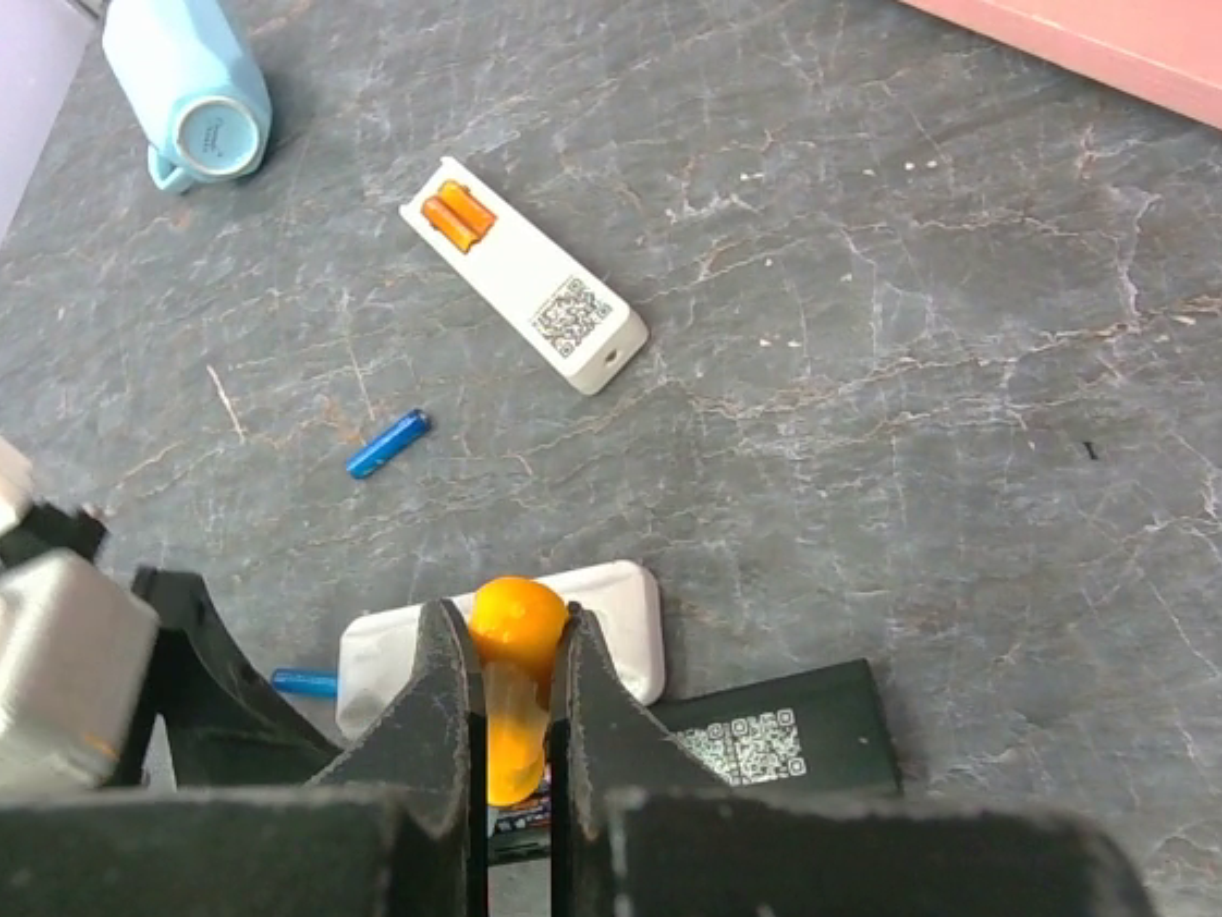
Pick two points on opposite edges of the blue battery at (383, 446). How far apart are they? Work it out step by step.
Real size ≈ 4.4 cm
Edges: (349, 474), (425, 415)
Apparent size = √((425 − 349)² + (474 − 415)²) = 96 px
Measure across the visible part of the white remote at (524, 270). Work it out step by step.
Real size ≈ 3.4 cm
Edges: (492, 304), (552, 243)
Apparent size = √((552 − 492)² + (304 − 243)²) = 86 px
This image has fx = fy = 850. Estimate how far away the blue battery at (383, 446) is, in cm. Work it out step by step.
Distance from the camera = focal length × real size / apparent size = 850 × 4.4 / 96 = 39.0 cm
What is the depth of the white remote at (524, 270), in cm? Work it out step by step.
Distance from the camera = focal length × real size / apparent size = 850 × 3.4 / 86 = 33.6 cm
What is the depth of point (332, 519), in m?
0.384
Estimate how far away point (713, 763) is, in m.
0.247
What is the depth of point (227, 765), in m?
0.267
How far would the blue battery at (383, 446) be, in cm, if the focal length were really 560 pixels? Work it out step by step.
Distance from the camera = focal length × real size / apparent size = 560 × 4.4 / 96 = 25.7 cm
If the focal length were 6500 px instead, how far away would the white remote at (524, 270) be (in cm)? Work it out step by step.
Distance from the camera = focal length × real size / apparent size = 6500 × 3.4 / 86 = 257.0 cm
